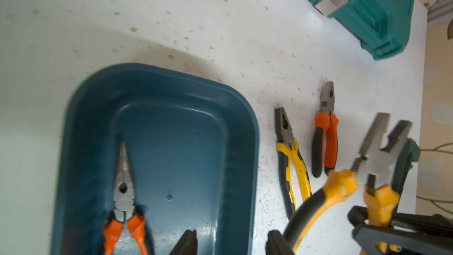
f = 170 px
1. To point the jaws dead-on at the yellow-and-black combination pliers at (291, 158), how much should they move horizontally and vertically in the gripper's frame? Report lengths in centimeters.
Shift 9.5cm to the right and 6.2cm down.
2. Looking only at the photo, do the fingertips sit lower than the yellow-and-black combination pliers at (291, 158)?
Yes.
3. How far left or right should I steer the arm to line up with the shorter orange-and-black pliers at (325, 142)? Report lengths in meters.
0.170m to the right.
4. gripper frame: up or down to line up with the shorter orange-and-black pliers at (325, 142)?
It's down.
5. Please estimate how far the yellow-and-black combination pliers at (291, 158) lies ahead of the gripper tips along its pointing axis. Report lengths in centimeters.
That'd be 17.6cm.
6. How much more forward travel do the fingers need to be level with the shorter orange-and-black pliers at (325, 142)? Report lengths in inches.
The shorter orange-and-black pliers at (325, 142): 8.5in.
